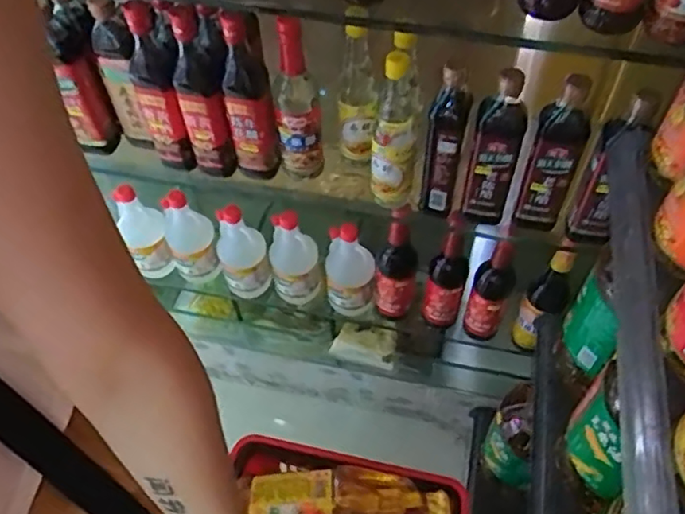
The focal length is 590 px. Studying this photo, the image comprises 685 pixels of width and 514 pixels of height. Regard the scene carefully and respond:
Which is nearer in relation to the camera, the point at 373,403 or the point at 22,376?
the point at 22,376

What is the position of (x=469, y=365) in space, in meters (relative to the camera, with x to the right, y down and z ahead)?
(0.270, 0.230, 1.243)

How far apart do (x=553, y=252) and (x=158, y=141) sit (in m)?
0.64

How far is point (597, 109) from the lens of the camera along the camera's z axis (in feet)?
2.30

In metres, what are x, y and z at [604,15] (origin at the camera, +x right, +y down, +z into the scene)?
(0.282, -0.260, 0.624)

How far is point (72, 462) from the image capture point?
0.49 m

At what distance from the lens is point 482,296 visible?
1024 millimetres

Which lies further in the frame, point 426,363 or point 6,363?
point 426,363

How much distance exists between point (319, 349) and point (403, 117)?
2.031ft

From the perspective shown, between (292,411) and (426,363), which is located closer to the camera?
(426,363)

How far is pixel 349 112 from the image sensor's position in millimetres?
875

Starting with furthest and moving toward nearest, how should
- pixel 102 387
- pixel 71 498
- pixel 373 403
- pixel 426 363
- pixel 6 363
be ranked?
pixel 373 403, pixel 426 363, pixel 71 498, pixel 6 363, pixel 102 387

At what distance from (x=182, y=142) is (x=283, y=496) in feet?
1.75

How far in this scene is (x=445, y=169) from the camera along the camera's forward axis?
809 millimetres

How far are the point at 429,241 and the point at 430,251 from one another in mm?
38

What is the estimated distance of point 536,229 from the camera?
88.0cm

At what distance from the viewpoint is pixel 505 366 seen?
1197 millimetres

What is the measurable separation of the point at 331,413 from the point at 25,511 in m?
1.16

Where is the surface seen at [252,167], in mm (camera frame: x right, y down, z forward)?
(-140, -140, 936)

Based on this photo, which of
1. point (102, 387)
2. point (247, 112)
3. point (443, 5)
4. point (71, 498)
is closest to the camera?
point (102, 387)

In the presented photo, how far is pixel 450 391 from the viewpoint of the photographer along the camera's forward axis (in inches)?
52.48

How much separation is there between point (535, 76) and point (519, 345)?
586 mm

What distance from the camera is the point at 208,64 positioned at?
85.3 cm
